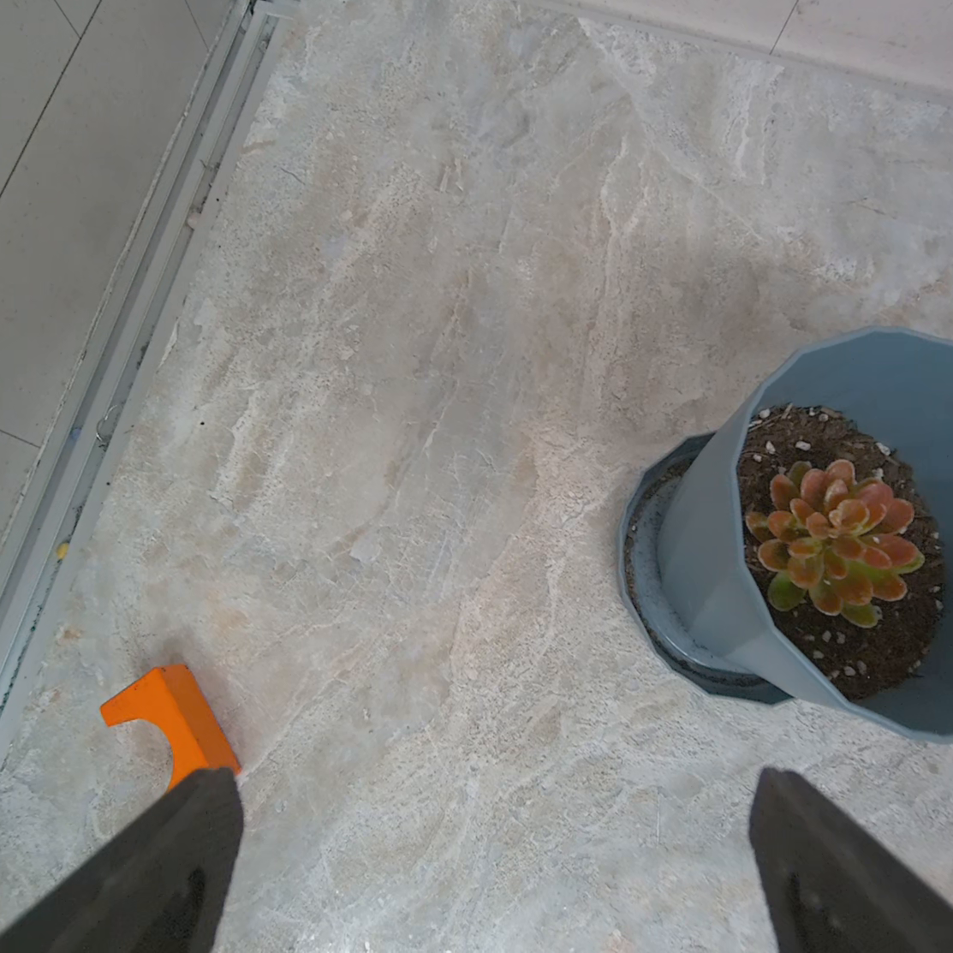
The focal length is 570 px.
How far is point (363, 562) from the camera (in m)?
0.311
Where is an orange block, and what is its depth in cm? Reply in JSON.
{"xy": [163, 701], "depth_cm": 25.9}
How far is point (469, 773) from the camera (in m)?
0.289
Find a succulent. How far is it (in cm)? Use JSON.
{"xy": [837, 551], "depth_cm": 23.0}
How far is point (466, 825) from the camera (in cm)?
28.4
